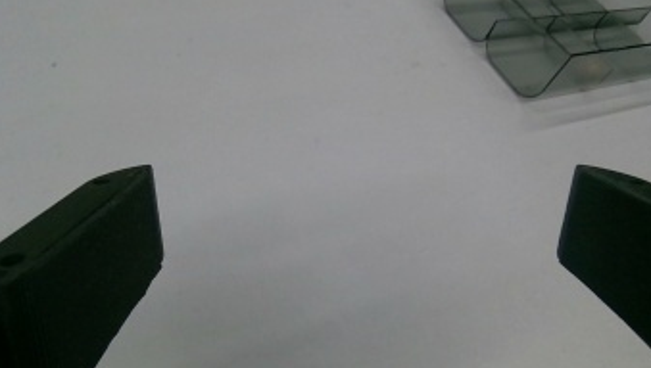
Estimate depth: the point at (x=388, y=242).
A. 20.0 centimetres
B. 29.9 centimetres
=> A.
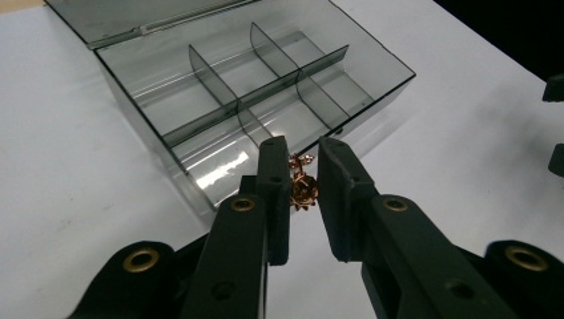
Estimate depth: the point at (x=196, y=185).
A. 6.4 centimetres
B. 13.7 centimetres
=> B.
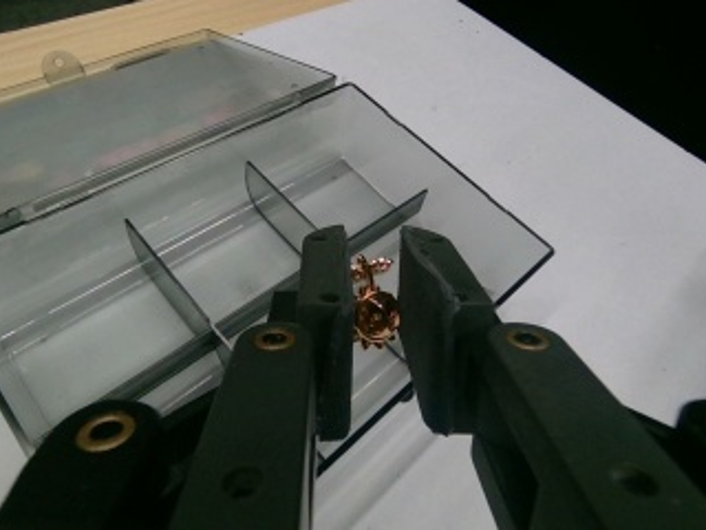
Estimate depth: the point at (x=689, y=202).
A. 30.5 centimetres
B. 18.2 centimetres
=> A.
